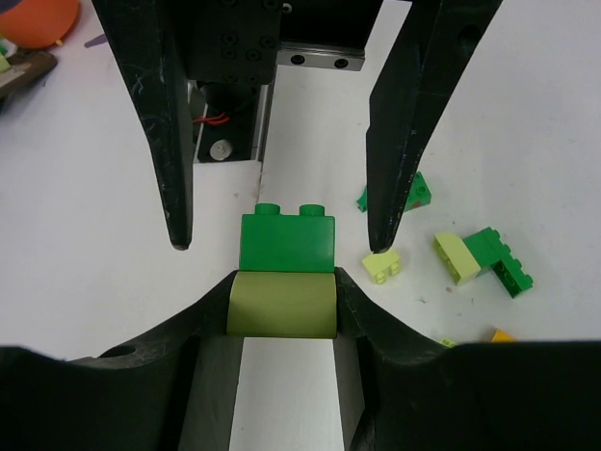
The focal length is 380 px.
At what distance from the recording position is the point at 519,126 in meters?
0.412

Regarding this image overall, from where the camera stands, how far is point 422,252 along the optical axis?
38.2cm

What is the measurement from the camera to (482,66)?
1.490 feet

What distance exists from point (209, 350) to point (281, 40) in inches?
5.28

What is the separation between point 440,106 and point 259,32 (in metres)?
0.074

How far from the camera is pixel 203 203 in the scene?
0.464m

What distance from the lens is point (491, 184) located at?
1.291 feet

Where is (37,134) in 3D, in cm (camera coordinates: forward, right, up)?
(58.8, -40.9, 14.1)

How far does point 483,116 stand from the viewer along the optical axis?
427 millimetres

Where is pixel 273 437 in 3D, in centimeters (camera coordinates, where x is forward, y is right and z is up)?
(34.6, -2.5, -19.5)

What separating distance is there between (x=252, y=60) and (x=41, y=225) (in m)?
0.487

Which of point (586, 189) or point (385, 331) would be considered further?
point (586, 189)

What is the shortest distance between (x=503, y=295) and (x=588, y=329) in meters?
0.071

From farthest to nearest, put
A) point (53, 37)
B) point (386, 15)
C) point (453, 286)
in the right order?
1. point (53, 37)
2. point (386, 15)
3. point (453, 286)

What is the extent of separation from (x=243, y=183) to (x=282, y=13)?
316mm

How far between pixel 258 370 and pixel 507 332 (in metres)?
0.234

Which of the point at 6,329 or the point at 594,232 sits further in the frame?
the point at 6,329

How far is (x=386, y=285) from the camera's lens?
1.238 feet

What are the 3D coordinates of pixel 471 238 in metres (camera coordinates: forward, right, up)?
(0.348, 0.157, -0.012)

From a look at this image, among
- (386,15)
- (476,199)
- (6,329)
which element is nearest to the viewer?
(476,199)

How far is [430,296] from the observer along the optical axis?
36.4 centimetres

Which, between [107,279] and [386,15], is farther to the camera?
[386,15]

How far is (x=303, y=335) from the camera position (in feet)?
0.364
